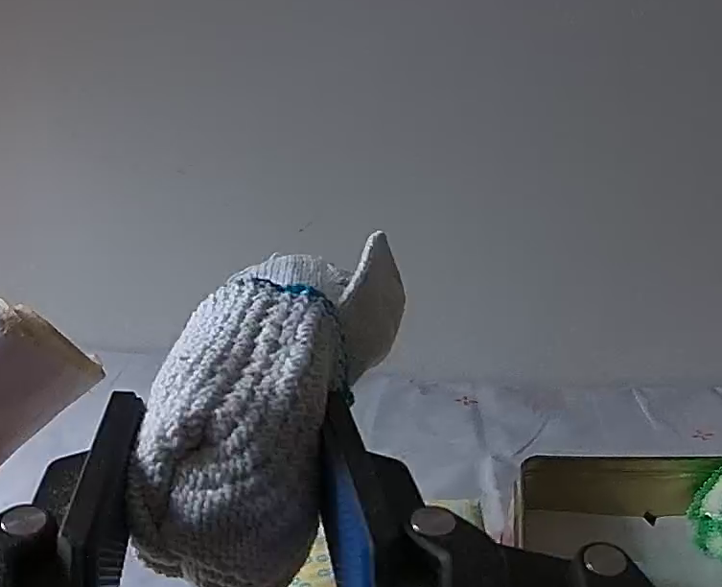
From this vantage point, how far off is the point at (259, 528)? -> Around 9 cm.
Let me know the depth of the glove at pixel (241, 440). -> Around 9 cm.
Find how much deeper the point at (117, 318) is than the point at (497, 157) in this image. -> Around 9 cm.
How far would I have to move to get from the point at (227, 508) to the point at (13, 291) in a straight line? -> Around 62 cm.
